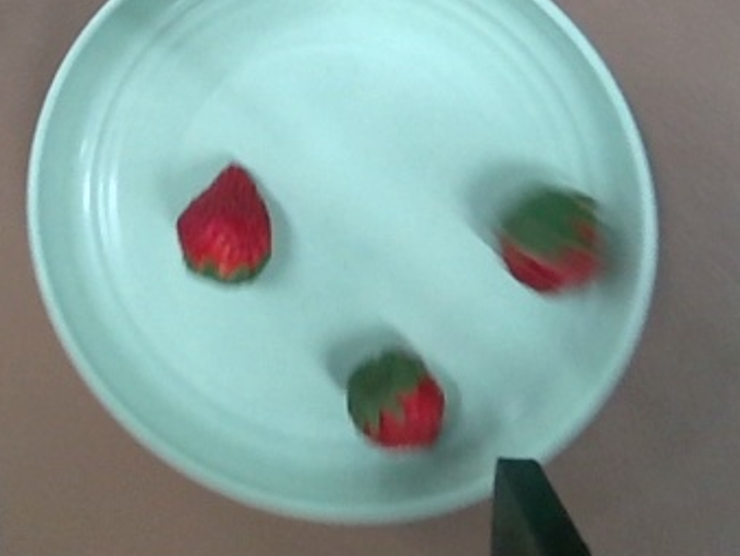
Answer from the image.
Would making a life-size cutout of the plate @ x=371, y=64 as large as the red strawberry @ x=226, y=224 really is require scaling it down? Return JSON.
Answer:
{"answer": "yes"}
If the red strawberry @ x=226, y=224 were shoved to the left across the picture, would it head toward the middle or the edge? Return JSON.
Answer:
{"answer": "the edge"}
If someone blew on the red strawberry @ x=226, y=224 from the side facing away from the middle of the photo, which way would it drift in the image, left or right? Return JSON.
Answer:
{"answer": "right"}
When sorting by increasing size, is it an error if the plate @ x=371, y=64 comes later than the red strawberry @ x=226, y=224? Return JSON.
Answer:
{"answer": "no"}
